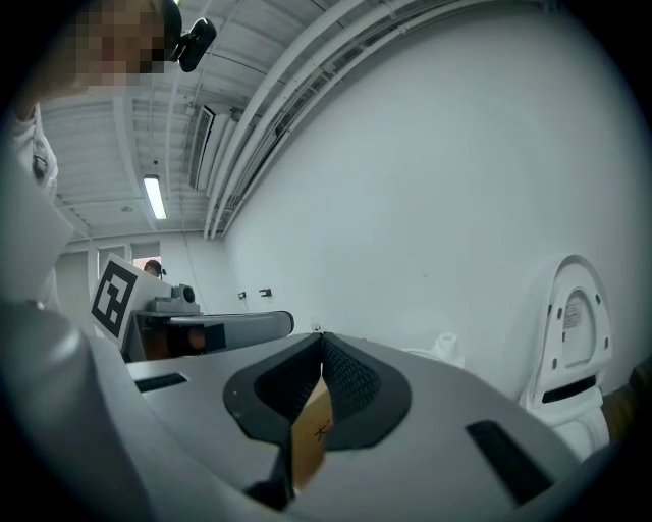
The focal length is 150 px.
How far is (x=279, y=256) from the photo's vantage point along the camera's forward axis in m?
1.619

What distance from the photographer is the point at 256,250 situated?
80.45 inches

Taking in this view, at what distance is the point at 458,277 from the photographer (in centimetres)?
58.9

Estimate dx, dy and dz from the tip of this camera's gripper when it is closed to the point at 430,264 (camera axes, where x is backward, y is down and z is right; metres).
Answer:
(-0.574, -0.025, 0.525)

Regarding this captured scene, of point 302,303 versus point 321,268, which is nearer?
point 321,268

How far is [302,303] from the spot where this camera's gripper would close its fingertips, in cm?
138.6

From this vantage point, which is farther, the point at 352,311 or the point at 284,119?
the point at 284,119

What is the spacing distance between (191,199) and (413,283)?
134.91 inches

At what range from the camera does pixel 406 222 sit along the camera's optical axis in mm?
740

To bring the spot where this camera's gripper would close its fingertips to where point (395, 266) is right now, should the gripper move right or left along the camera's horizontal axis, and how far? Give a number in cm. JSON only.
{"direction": "right", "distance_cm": 39.1}

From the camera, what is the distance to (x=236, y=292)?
9.792 ft

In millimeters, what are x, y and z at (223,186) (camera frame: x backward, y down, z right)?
(-1810, -1023, -1436)

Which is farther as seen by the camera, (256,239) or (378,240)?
(256,239)

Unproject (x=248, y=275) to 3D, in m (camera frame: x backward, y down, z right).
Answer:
(-2.382, 0.278, -1.291)

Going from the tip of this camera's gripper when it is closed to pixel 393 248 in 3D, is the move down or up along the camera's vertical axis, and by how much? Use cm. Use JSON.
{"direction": "up", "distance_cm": 11.2}

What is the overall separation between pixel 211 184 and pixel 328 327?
2282 mm

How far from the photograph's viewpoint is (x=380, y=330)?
2.942 feet

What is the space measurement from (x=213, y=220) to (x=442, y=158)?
135.67 inches

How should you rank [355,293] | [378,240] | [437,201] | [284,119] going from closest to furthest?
[437,201], [378,240], [355,293], [284,119]

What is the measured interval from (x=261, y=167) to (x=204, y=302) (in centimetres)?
303.5

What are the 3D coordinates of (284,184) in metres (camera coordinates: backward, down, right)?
(-1.457, -0.767, -0.423)

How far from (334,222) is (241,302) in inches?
104.46

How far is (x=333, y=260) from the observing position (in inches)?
43.68

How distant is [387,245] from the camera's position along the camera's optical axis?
829 millimetres

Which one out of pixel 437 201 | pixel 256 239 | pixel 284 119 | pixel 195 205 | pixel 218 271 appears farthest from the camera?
pixel 218 271

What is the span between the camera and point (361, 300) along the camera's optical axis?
97.9 centimetres

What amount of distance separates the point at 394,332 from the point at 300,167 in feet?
4.921
